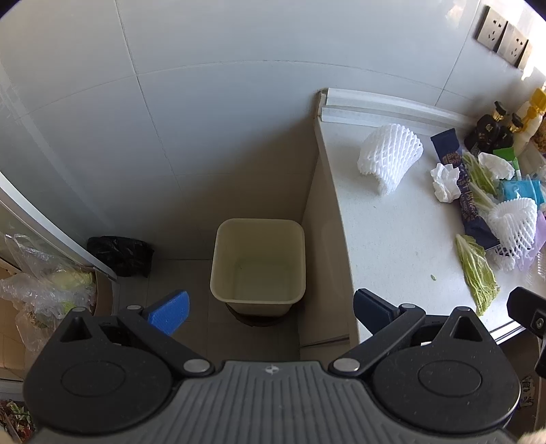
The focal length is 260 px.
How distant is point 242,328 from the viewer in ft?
2.566

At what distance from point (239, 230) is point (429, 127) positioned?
0.446 m

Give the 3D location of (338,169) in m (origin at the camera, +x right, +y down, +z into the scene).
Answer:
(0.085, -0.082, 0.324)

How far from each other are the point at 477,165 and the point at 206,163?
1.689ft

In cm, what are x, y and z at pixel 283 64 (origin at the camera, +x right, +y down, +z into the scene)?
(1.2, -24.2, 30.7)

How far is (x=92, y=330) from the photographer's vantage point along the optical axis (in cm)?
6.4

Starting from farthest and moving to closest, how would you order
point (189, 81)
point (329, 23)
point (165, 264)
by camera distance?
point (165, 264), point (189, 81), point (329, 23)

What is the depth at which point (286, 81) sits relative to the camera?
333 mm

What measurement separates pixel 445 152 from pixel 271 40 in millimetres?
326

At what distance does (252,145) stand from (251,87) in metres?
0.124

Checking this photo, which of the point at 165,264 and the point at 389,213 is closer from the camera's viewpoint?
the point at 389,213

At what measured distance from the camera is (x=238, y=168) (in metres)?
0.502

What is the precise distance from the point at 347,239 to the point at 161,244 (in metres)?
0.700

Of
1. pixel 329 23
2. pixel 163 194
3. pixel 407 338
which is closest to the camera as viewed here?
pixel 407 338

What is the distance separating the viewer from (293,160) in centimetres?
48.6

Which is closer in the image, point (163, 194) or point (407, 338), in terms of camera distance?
point (407, 338)

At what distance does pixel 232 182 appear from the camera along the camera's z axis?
1.776 feet

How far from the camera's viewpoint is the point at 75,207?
1.831 feet

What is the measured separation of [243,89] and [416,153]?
0.900ft

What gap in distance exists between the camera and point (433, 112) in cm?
35.7

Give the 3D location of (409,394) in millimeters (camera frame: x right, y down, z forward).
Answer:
(32, 40, 44)

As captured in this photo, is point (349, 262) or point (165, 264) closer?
point (349, 262)

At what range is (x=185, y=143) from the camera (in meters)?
0.436
